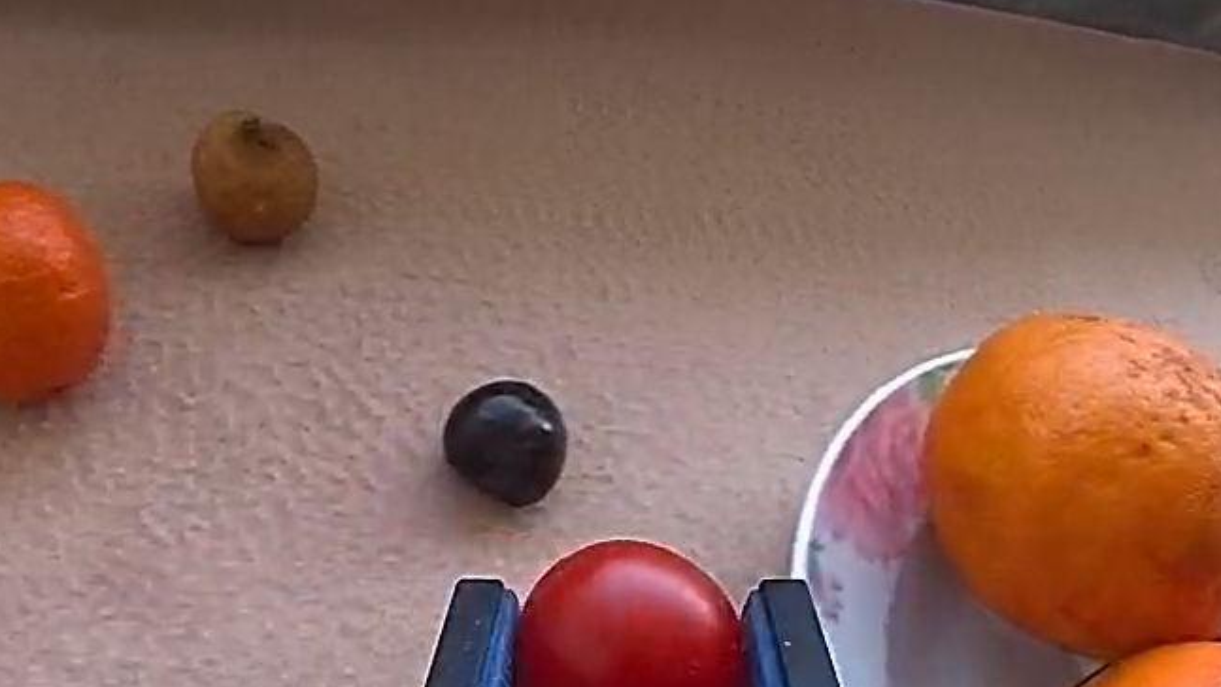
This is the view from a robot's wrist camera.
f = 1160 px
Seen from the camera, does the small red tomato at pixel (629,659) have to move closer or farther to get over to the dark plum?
farther
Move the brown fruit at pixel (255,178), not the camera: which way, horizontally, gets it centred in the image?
right
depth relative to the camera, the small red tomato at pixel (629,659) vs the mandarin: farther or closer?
closer
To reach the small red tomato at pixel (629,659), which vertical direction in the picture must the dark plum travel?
down
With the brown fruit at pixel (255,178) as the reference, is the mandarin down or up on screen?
down
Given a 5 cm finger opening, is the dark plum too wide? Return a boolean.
False
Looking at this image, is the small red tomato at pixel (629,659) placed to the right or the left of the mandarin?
right
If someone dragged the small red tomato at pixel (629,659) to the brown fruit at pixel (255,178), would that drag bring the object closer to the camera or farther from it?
farther
